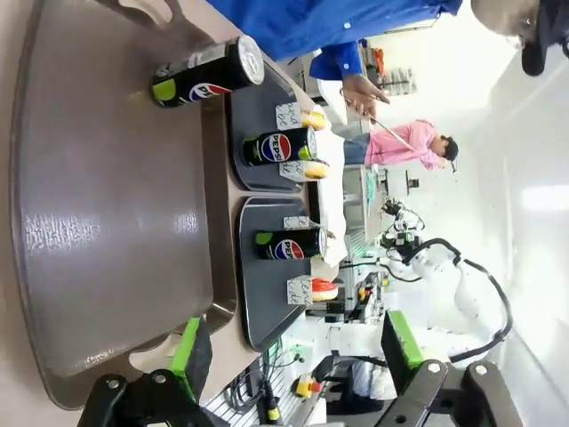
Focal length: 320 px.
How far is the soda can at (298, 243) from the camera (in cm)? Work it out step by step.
Physical size ~ 11.9 cm
Edges: (256, 246), (326, 242)
Size in pixels = sqrt((326 - 256)**2 + (246 - 242)**2) = 70 px
Depth = focal length * physical size / size in pixels = 320 * 11.9 / 70 = 54.4 cm
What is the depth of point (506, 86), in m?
3.516
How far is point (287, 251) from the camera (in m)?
0.531
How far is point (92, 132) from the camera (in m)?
0.236
